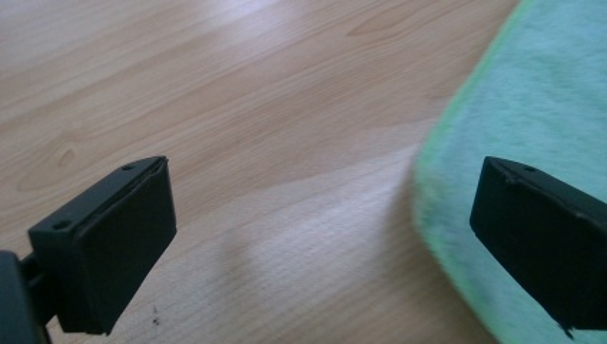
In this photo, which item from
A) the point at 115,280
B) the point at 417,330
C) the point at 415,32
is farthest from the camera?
the point at 415,32

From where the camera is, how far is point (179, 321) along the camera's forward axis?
11.6 centimetres

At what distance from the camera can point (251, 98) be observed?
0.16 metres

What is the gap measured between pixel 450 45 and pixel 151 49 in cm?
16.4

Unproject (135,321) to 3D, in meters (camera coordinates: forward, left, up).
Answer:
(0.117, 0.064, -0.057)

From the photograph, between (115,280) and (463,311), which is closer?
(115,280)

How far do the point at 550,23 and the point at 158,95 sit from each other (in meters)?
0.21

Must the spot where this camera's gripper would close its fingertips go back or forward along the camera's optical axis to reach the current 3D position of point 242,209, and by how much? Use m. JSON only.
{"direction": "forward", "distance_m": 0.020}

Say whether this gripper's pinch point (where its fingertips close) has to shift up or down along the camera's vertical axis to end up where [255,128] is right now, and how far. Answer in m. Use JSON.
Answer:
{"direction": "up", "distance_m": 0.023}

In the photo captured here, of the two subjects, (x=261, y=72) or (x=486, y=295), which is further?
(x=261, y=72)

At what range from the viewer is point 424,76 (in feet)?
0.51

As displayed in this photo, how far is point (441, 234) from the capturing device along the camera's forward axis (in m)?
0.12

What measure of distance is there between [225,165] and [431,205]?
9.1 cm

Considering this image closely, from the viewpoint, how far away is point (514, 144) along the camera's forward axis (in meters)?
0.14

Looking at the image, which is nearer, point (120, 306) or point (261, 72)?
point (120, 306)

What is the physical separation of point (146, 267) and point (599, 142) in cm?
18.0

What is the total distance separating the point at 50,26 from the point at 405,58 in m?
0.21

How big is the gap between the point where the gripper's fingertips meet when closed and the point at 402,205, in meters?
0.04

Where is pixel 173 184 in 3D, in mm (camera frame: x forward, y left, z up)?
(139, 58, -5)

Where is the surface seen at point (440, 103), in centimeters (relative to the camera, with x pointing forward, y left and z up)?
(14.7, -6.5, 3.2)

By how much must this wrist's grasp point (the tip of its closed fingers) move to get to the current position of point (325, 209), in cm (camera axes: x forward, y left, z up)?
(1.8, 0.1, -1.4)

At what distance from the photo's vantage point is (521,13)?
167 mm

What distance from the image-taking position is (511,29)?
0.16 metres

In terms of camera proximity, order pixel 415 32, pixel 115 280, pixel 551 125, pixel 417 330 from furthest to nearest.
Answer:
pixel 415 32 → pixel 551 125 → pixel 417 330 → pixel 115 280

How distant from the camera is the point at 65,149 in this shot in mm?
151

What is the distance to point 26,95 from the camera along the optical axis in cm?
16.7

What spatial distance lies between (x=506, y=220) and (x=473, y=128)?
0.248 ft
